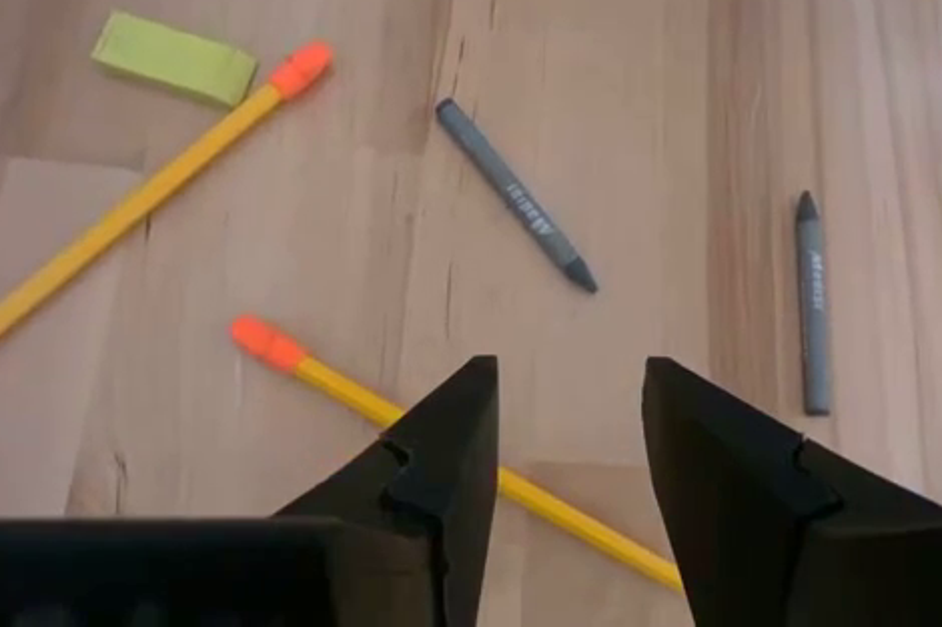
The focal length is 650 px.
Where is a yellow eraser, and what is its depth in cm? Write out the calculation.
Pixel: (173, 59)
Opposite edges: (101, 35), (249, 83)
Size in pixels = √((249 − 101)² + (83 − 35)²) = 156 px
Actual size ≈ 5.1 cm
Distance from the camera = focal length × actual size / size in pixels = 650 × 5.1 / 156 = 21.2 cm
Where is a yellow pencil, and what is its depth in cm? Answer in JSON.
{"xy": [534, 497], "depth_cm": 20.9}
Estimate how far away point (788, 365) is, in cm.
24.3
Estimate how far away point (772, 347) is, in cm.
24.4
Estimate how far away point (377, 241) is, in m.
0.23
